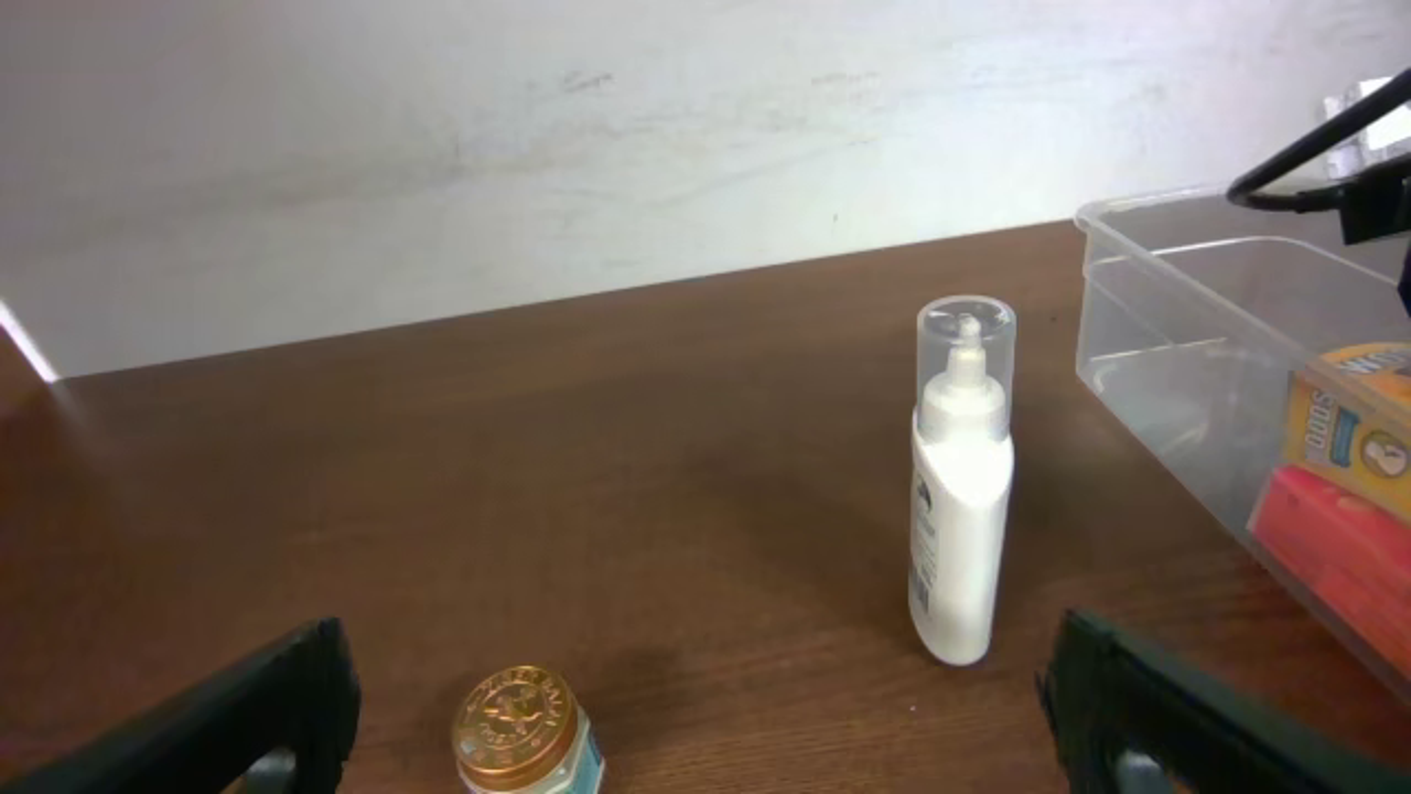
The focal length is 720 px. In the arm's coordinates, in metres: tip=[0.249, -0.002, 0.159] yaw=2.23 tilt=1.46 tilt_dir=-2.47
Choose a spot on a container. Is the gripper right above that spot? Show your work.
Container: pixel (1226, 338)
Spot straight below the gripper: below the picture
Error right in the picture ~ 0.204 m
Error up in the picture ~ 0.198 m
Picture right, in the arm's axes = (cos(yaw), sin(yaw)) = (cos(2.23), sin(2.23)) = (-0.612, 0.790)
Picture up, in the arm's axes = (-sin(yaw), cos(yaw)) = (-0.790, -0.612)
Move = error right * picture right + error up * picture up = 0.204 * (-0.612, 0.790) + 0.198 * (-0.790, -0.612) = (-0.281, 0.040) m
Goal = tip + move = (0.249, -0.002) + (-0.281, 0.040) = (-0.032, 0.038) m
Distance to move = sqrt((-0.281)**2 + 0.040**2) = 0.284 m
Lined up (within 0.02 m)? 0.284 >= 0.02, so no
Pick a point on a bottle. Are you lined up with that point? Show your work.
Bottle: pixel (962, 448)
Spot straight below the gripper: below the picture
Error right in the picture ~ 0.073 m
Error up in the picture ~ 0.120 m
Picture right, in the arm's axes = (cos(yaw), sin(yaw)) = (cos(2.23), sin(2.23)) = (-0.612, 0.790)
Picture up, in the arm's axes = (-sin(yaw), cos(yaw)) = (-0.790, -0.612)
Move = error right * picture right + error up * picture up = 0.073 * (-0.612, 0.790) + 0.120 * (-0.790, -0.612) = (-0.139, -0.016) m
Goal = tip + move = (0.249, -0.002) + (-0.139, -0.016) = (0.110, -0.018) m
Distance to move = sqrt((-0.139)**2 + (-0.016)**2) = 0.140 m
Lined up (within 0.02 m)? 0.140 >= 0.02, so no
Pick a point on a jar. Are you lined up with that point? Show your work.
Jar: pixel (521, 731)
Spot straight below the gripper: below the picture
Error right in the picture ~ -0.072 m
Error up in the picture ~ 0.069 m
Picture right, in the arm's axes = (cos(yaw), sin(yaw)) = (cos(2.23), sin(2.23)) = (-0.612, 0.790)
Picture up, in the arm's axes = (-sin(yaw), cos(yaw)) = (-0.790, -0.612)
Move = error right * picture right + error up * picture up = -0.072 * (-0.612, 0.790) + 0.069 * (-0.790, -0.612) = (-0.010, -0.099) m
Goal = tip + move = (0.249, -0.002) + (-0.010, -0.099) = (0.239, -0.101) m
Distance to move = sqrt((-0.010)**2 + (-0.099)**2) = 0.100 m
Lined up (within 0.02 m)? 0.100 >= 0.02, so no
